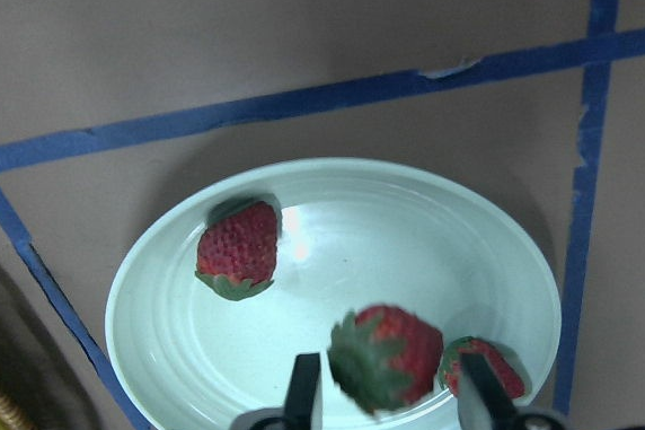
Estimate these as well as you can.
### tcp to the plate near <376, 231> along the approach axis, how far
6.6cm

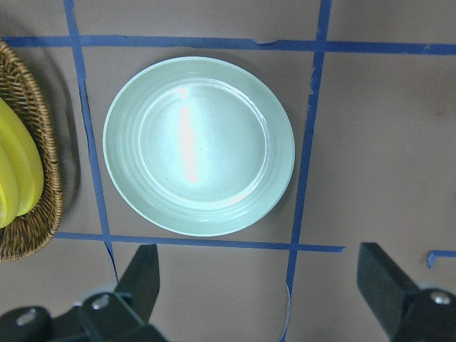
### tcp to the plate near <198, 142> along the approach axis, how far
20.6cm

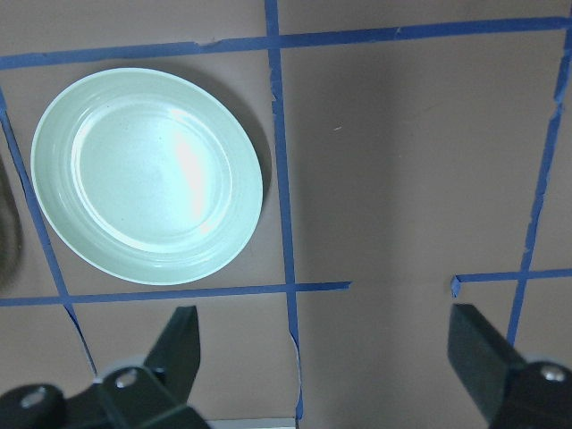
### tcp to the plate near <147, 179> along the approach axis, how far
22.4cm

